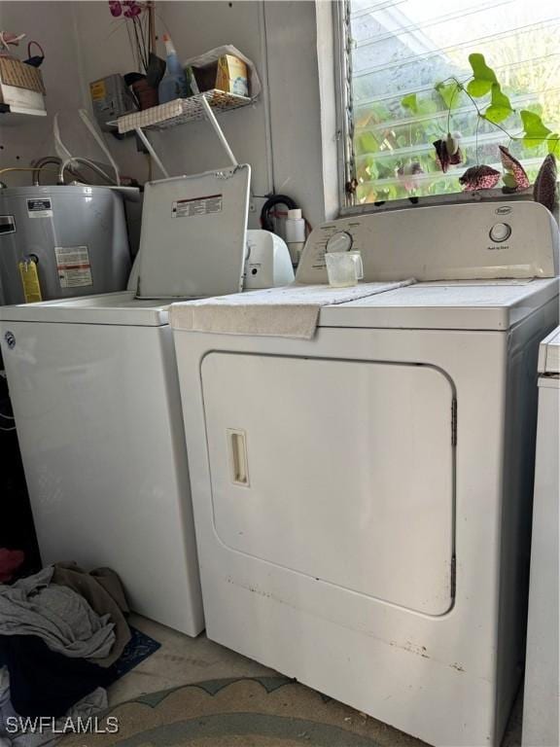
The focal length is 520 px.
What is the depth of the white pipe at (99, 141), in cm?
233.6
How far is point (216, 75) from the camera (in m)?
1.860
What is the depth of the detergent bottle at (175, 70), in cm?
196.1
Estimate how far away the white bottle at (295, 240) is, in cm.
188.8
